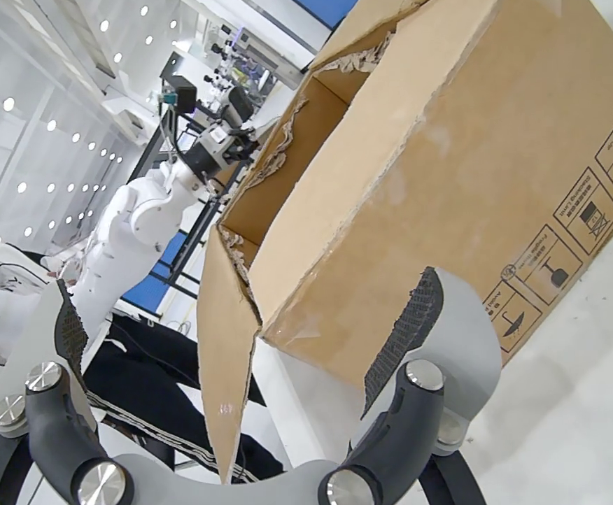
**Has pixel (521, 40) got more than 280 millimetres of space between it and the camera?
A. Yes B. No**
B

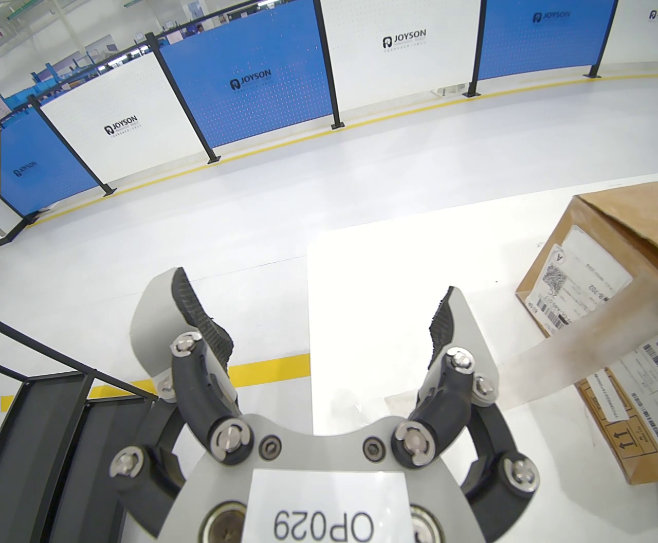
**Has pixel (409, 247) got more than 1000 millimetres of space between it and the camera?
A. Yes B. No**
B

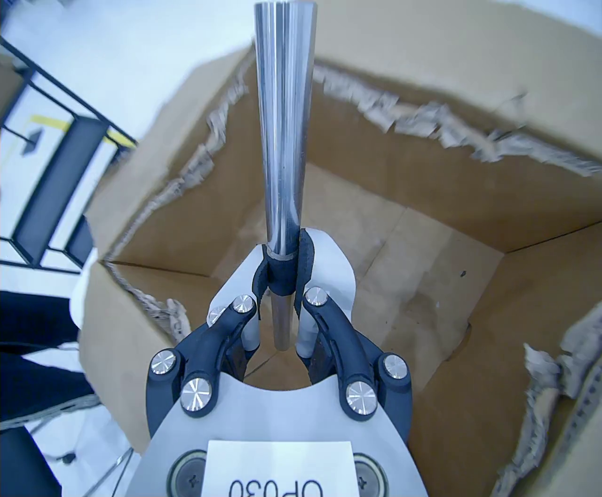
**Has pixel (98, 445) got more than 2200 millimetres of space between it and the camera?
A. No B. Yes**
A

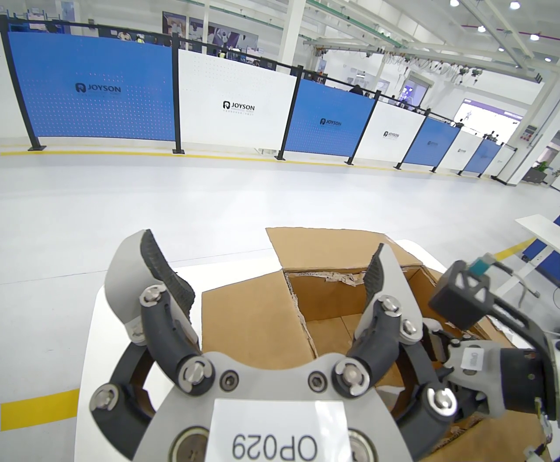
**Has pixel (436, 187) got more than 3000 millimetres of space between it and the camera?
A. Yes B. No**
A

